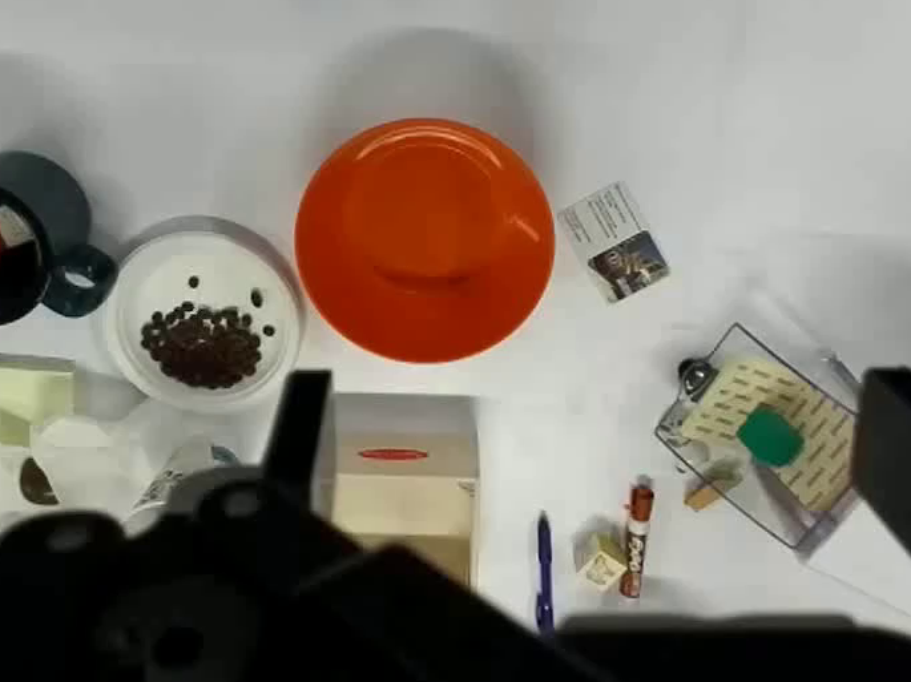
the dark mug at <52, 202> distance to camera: 65.6 cm.
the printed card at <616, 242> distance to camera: 69.6 cm.
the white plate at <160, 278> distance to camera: 73.2 cm.
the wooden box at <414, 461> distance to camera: 73.5 cm.
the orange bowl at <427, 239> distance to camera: 70.1 cm.
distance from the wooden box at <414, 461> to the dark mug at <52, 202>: 31.8 cm.
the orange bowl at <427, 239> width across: 17.6 cm.
